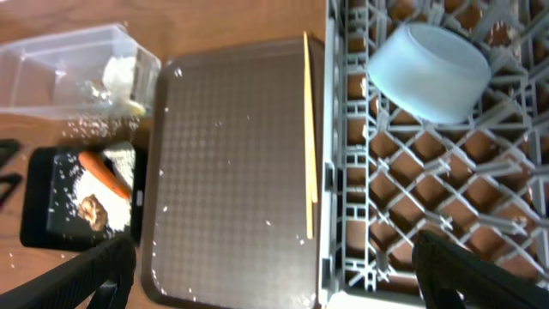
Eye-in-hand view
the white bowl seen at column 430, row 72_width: 102 mm
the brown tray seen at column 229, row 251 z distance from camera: 411 mm
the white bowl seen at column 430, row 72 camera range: 245 mm
